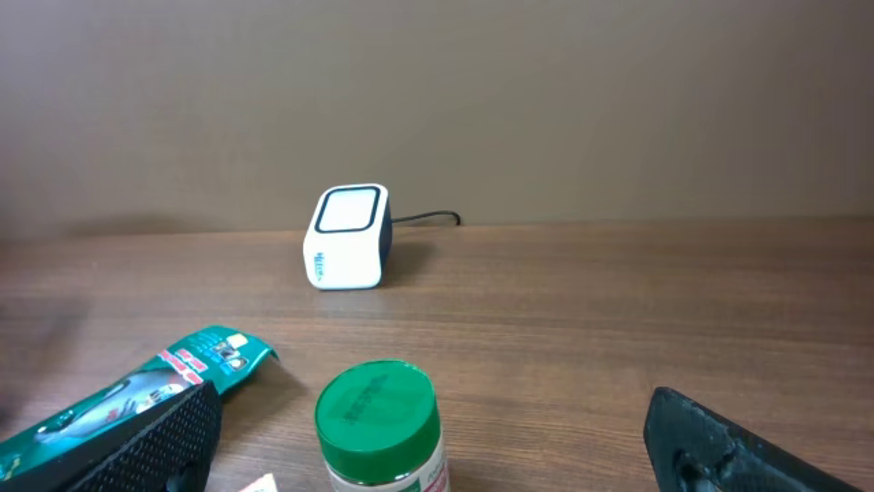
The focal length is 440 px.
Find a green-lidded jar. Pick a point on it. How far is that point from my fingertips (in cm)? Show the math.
Where the fingertips would meet: at (432, 407), depth ~ 9.5 cm
Green-lidded jar: at (377, 416), depth ~ 22.6 cm
Forward = object depth - fingertip depth = 22.6 - 9.5 = 13.1 cm
Right of the fingertips ~ -2.8 cm
Down from the fingertips ~ 5.3 cm
Straight-line distance = sqrt(forward**2 + right**2 + down**2) = sqrt(13.1**2 + (-2.8)**2 + 5.3**2) = 14.4 cm
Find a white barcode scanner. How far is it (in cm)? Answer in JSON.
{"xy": [347, 241], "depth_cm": 49.7}
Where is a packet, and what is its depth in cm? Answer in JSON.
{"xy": [216, 356], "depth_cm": 36.9}
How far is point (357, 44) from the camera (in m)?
0.555
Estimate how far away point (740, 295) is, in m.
0.420
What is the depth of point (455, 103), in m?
0.565
